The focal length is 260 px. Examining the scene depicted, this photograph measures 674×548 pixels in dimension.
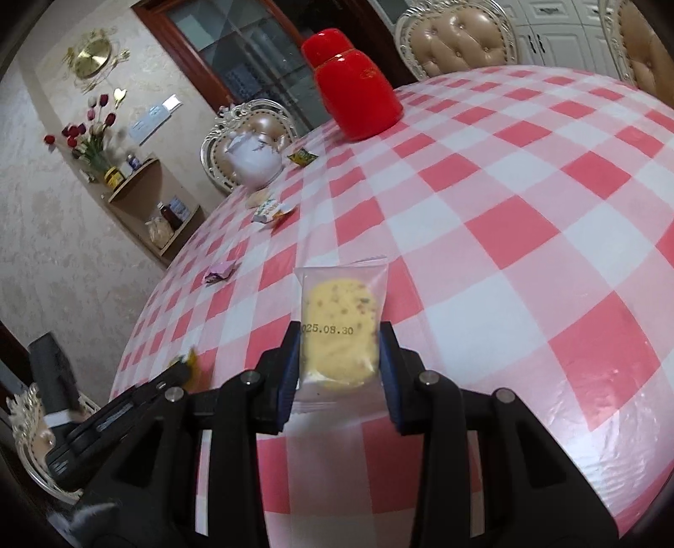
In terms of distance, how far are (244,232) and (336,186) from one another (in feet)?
0.690

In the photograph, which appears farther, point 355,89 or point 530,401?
point 355,89

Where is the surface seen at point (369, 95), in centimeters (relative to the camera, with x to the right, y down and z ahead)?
(5.1, -30.1, 39.4)

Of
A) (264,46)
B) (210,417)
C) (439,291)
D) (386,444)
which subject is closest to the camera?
(210,417)

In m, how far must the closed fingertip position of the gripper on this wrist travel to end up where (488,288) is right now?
0.091

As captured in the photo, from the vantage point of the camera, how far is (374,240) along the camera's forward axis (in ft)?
0.766

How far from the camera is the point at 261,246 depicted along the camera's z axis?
14.64 inches

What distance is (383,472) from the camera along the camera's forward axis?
0.099m

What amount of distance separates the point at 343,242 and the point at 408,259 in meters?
0.084

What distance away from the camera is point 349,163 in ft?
1.331

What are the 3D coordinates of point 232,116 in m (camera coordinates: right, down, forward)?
(-0.584, -0.784, 1.143)

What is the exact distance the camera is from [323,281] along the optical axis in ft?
0.422

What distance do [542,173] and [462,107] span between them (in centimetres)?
25.3

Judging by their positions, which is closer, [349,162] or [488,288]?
[488,288]

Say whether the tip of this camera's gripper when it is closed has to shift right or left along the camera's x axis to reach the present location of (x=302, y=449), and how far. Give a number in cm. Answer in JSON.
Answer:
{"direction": "left", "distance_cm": 2.6}

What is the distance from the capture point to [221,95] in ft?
3.699

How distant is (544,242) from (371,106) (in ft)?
1.289

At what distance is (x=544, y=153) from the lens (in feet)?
0.583

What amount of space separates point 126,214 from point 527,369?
1.357 metres

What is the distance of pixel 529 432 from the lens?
0.046 m

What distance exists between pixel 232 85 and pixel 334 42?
1327mm

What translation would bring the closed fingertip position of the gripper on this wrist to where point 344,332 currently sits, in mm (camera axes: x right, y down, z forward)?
(0, -6, -17)

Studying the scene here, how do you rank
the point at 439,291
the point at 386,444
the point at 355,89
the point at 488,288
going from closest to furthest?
the point at 386,444 → the point at 488,288 → the point at 439,291 → the point at 355,89

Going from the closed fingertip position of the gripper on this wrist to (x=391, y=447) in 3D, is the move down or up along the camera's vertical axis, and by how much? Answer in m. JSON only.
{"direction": "down", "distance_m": 0.059}

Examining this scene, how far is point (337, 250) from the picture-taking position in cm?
25.6

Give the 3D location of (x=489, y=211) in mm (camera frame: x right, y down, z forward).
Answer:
(116, -40, 177)
